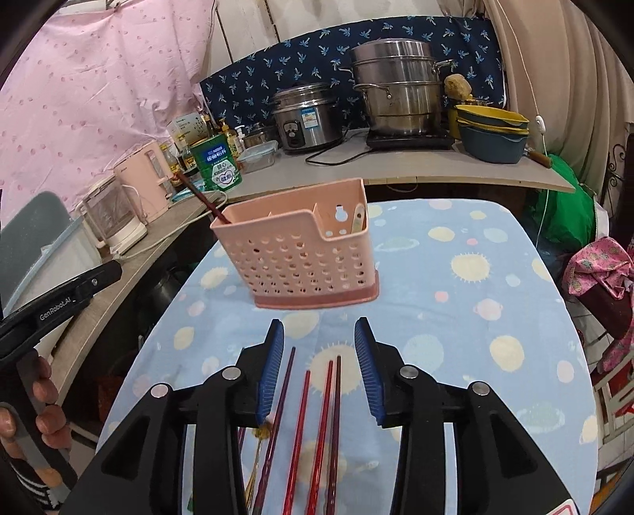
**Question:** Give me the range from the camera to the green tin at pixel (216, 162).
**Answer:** 67.4 cm

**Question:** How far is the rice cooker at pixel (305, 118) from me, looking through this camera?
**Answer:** 74.7 cm

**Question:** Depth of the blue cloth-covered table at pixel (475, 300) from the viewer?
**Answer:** 26.6 cm

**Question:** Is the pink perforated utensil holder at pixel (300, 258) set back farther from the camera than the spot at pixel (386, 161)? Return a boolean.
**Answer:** false

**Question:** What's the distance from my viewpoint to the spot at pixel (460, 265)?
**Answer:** 32.0 cm

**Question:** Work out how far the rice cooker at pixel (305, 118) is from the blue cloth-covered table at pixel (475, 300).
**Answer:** 77.9 cm

